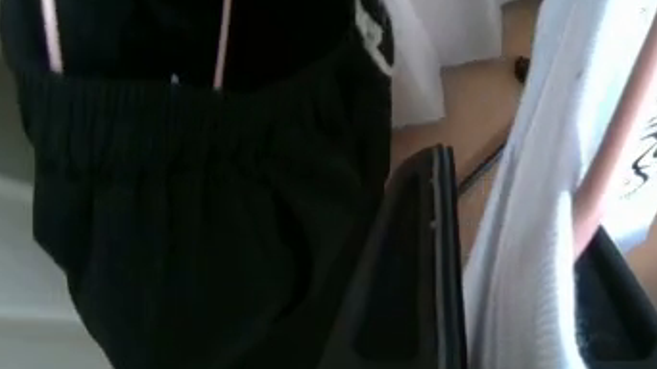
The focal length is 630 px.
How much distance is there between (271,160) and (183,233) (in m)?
0.058

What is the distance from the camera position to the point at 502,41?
52.05 inches

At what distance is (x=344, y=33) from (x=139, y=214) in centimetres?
16.0

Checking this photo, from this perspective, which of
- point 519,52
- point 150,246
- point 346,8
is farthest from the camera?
point 519,52

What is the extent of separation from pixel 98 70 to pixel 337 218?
0.473ft

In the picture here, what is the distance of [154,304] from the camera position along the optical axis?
0.291 m

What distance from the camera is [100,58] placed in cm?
30.8

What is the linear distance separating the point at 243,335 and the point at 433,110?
1008 millimetres

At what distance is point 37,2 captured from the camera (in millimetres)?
281

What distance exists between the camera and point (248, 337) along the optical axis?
33.0 cm

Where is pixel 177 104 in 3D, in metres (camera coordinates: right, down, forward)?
(-0.061, -0.033, 0.274)

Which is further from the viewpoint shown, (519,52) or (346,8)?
(519,52)

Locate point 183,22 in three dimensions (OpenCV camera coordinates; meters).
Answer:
(-0.075, -0.087, 0.354)

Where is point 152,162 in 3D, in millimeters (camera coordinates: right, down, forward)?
(-71, -9, 275)

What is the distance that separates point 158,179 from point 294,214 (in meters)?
0.084

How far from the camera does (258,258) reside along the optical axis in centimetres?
32.4

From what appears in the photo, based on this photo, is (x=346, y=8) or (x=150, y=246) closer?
(x=150, y=246)

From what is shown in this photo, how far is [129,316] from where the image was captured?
28.9cm

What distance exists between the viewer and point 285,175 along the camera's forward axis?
0.332 metres

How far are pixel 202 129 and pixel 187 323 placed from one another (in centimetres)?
9.3

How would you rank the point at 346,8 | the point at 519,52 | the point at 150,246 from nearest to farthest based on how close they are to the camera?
the point at 150,246 < the point at 346,8 < the point at 519,52

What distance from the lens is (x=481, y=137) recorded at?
1.314 m
